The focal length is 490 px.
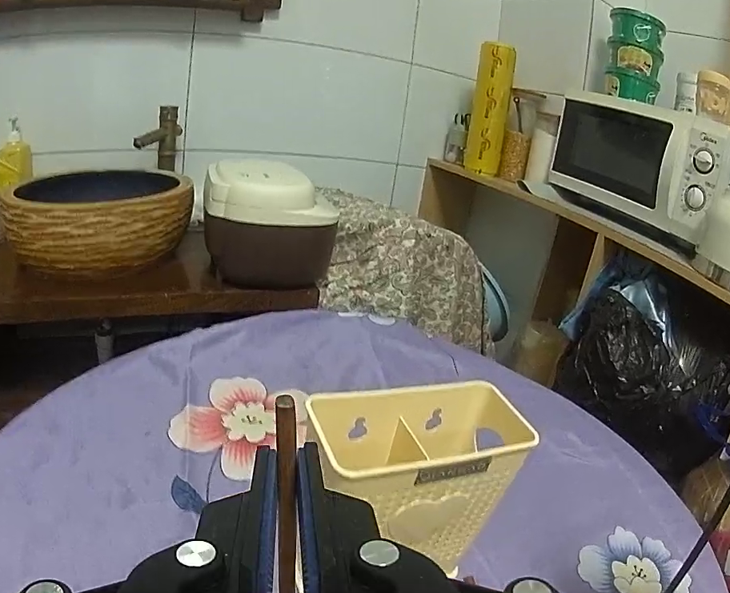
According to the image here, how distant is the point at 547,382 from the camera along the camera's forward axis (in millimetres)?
1174

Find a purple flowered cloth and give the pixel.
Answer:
(94,461)

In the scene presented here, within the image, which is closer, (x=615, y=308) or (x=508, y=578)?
(x=508, y=578)

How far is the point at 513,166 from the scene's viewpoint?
3.982ft

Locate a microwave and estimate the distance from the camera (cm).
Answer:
(634, 162), 88.5 cm

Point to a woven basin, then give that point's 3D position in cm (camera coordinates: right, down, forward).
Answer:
(97,220), at (-41.1, -12.6, 67.9)

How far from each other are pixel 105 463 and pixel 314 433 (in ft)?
0.795

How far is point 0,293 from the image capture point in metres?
0.648

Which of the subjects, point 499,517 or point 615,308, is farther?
point 615,308

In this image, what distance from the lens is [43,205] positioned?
2.121 feet

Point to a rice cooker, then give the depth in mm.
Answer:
(266, 220), 746 mm

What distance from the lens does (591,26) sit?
39.71 inches

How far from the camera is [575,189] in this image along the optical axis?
41.01 inches

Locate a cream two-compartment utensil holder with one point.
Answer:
(426, 465)

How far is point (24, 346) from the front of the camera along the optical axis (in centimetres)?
92.7

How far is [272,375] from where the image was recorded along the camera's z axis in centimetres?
56.5

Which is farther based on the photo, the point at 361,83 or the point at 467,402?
the point at 361,83

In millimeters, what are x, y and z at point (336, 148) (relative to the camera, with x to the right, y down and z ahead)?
(-67, -392, 1263)

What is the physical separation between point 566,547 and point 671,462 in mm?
518

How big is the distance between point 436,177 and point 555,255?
1.388 ft

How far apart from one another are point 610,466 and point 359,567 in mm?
551

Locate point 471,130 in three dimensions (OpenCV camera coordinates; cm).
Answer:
(29.0, -43.6, 122.5)
